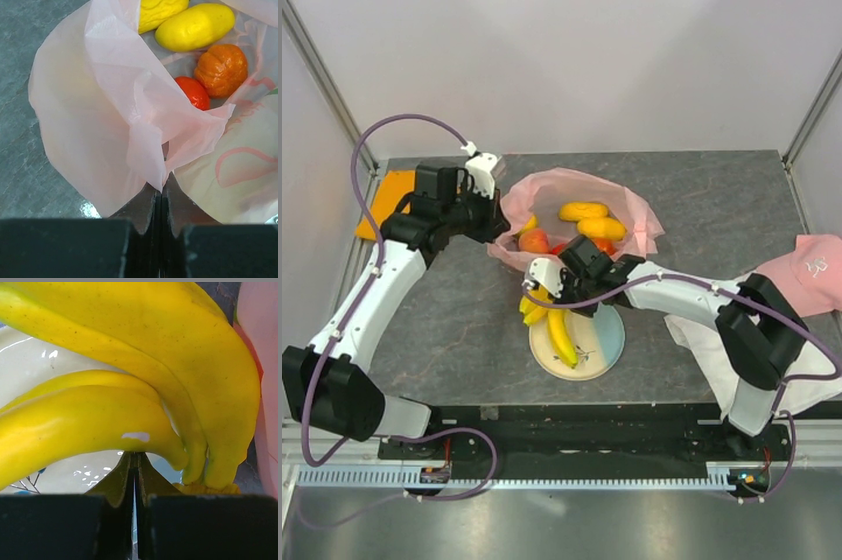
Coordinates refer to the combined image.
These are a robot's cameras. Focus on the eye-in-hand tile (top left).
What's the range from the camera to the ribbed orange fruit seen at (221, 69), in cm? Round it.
34
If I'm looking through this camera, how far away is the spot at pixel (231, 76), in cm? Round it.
34
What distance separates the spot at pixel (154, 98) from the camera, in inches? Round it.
5
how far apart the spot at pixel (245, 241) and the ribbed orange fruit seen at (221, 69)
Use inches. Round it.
13
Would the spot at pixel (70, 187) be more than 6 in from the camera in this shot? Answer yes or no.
Yes
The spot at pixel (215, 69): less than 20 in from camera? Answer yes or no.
Yes
